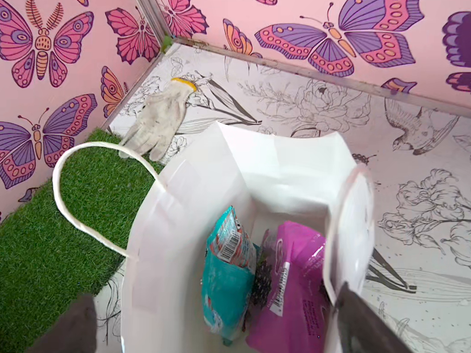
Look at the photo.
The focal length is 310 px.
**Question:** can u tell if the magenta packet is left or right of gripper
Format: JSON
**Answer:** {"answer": "right"}

